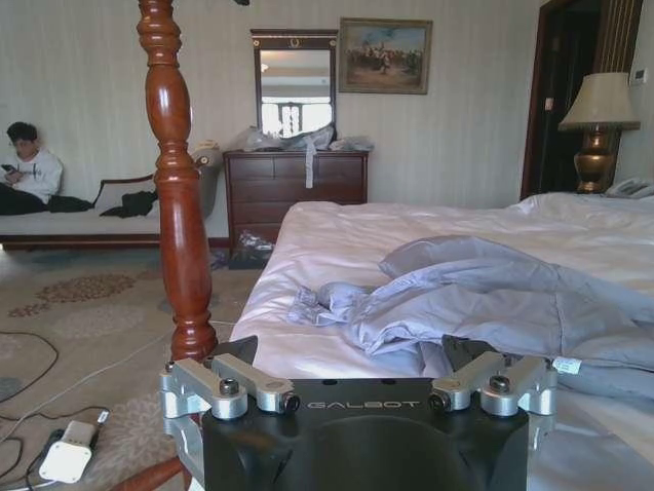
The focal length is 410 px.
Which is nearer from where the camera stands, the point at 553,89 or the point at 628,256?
the point at 628,256

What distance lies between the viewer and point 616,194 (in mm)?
2275

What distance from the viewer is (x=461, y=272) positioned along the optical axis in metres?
0.572

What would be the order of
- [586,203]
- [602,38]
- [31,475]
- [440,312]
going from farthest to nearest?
[602,38]
[586,203]
[31,475]
[440,312]

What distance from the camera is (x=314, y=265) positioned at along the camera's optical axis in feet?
2.907

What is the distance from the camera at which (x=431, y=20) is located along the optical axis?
11.735 feet

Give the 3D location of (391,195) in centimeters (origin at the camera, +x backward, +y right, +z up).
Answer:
(-391.2, 62.5, 48.0)

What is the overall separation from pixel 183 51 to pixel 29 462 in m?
3.347

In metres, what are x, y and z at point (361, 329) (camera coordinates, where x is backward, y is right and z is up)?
(-0.477, 0.041, -0.099)

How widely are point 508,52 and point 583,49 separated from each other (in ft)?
1.931

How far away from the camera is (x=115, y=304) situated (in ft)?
7.925

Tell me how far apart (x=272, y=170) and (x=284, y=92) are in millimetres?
803

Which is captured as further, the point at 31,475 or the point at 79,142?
the point at 79,142

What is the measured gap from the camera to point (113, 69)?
355.6cm

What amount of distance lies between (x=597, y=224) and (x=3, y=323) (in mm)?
2807

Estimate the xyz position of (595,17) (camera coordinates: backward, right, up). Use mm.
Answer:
(-3241, 2167, 1832)

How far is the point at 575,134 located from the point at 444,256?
368.5cm

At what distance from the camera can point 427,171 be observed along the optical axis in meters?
3.874

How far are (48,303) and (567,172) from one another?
166.55 inches

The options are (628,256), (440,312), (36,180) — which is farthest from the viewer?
(36,180)

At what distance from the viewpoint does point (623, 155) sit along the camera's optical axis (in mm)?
2625

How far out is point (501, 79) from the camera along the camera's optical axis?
371.1cm
